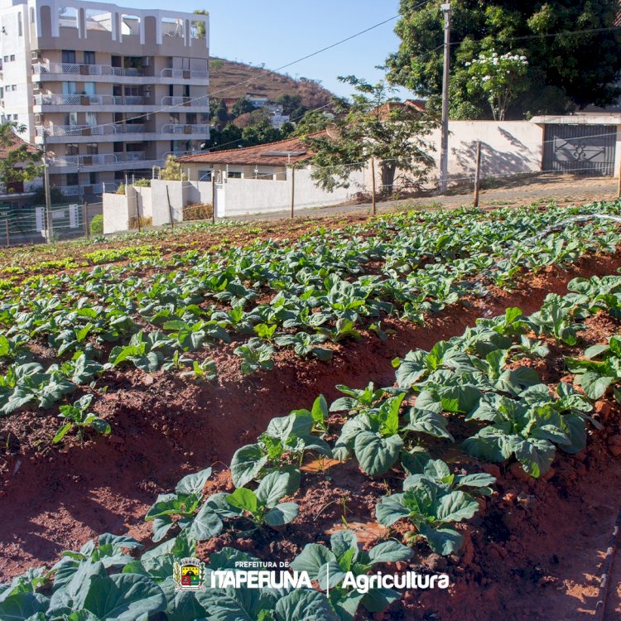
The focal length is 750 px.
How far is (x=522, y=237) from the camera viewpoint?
1029cm

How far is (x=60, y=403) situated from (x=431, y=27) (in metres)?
26.3

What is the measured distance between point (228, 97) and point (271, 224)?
64633mm

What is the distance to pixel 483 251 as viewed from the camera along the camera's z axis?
983cm

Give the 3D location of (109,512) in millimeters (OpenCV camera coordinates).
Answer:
(-1208, 1213, 4523)

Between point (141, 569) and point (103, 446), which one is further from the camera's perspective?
point (103, 446)

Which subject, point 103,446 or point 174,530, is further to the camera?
point 103,446

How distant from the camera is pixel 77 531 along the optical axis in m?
4.35

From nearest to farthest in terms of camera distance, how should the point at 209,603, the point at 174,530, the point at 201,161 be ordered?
the point at 209,603, the point at 174,530, the point at 201,161

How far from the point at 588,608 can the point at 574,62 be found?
1037 inches

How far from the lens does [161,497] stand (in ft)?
12.1

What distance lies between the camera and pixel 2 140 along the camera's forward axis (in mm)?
34562

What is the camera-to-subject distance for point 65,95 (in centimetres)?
4241

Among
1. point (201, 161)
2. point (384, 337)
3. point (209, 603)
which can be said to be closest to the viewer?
point (209, 603)

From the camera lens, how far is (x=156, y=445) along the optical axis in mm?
5160

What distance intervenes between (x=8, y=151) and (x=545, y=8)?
26.1m

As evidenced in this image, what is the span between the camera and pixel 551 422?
4172 millimetres

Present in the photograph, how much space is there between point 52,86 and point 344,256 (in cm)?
3862

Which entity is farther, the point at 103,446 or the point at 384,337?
the point at 384,337

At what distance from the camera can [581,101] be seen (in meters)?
28.3

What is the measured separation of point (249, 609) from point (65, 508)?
221 centimetres

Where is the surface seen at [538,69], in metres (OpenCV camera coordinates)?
(8.10, -8.57, 26.69)

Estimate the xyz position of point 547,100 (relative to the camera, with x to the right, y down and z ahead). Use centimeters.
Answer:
(850, -753, 2695)
